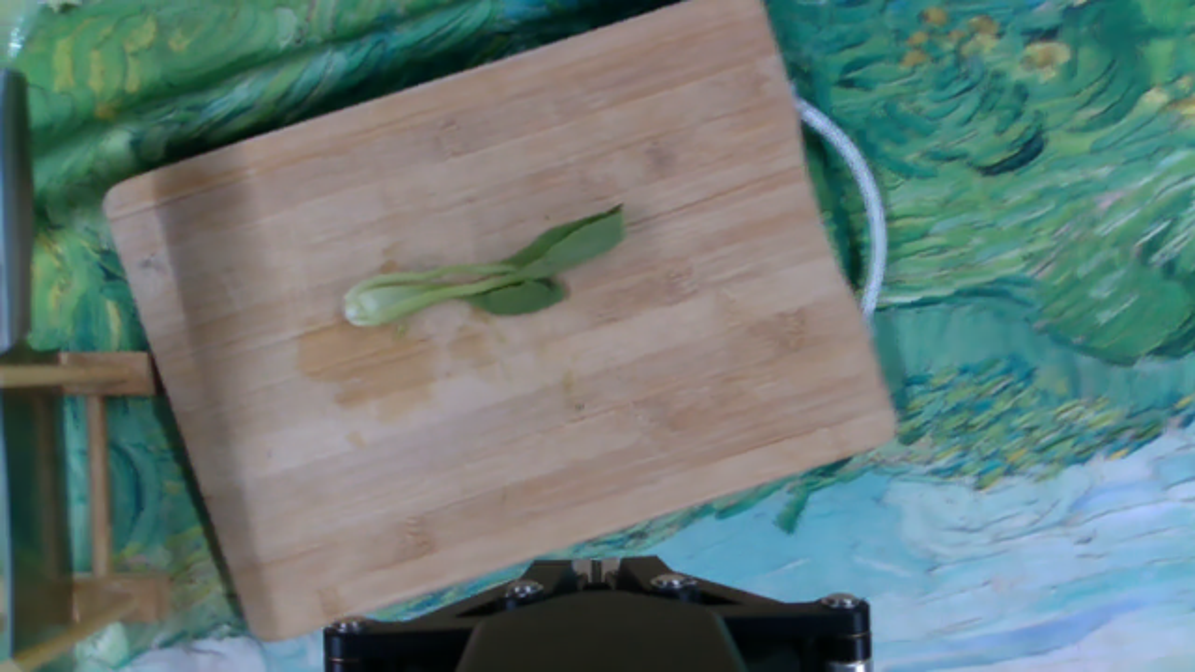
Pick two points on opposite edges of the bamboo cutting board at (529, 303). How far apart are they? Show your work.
Actual size ≈ 28.7 cm
Edges: (178, 418), (817, 210)
Size in the image = √((817 - 178)² + (418 - 210)²) = 672 px
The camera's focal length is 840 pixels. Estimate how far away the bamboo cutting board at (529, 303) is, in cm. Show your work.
Distance from the camera = focal length · actual size / size in the image = 840 · 28.7 / 672 = 35.9 cm
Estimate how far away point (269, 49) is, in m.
0.376
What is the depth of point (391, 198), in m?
0.360
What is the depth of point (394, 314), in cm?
35.8
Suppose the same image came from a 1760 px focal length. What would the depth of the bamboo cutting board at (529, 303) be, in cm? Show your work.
Distance from the camera = focal length · actual size / size in the image = 1760 · 28.7 / 672 = 75.2 cm
